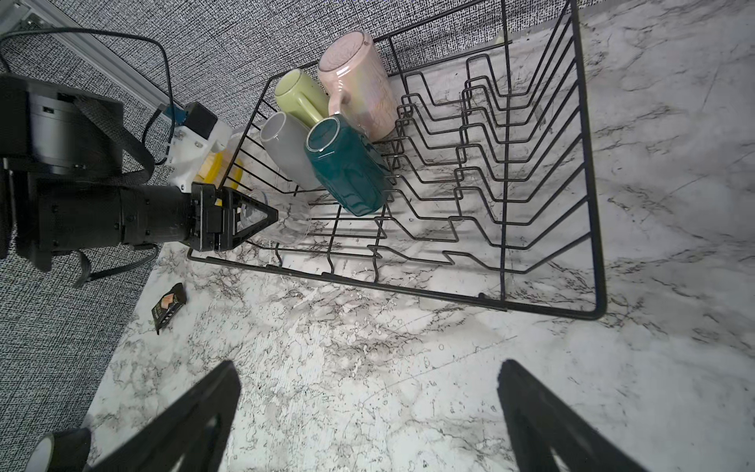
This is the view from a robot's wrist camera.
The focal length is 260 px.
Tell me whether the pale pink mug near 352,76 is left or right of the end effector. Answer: Left.
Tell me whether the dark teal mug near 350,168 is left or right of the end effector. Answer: Left.
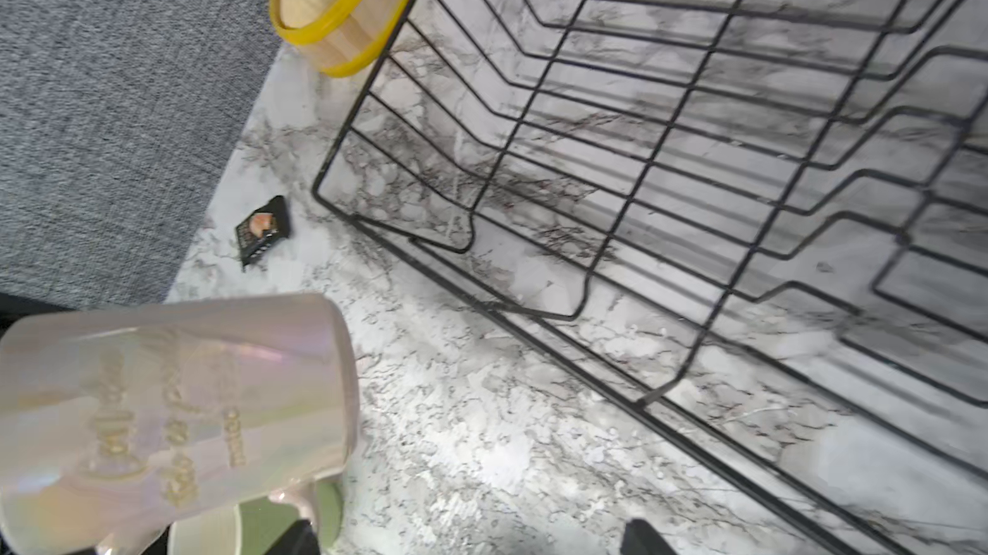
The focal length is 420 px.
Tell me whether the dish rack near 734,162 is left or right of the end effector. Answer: Right.
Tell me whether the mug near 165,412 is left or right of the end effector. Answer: Left.
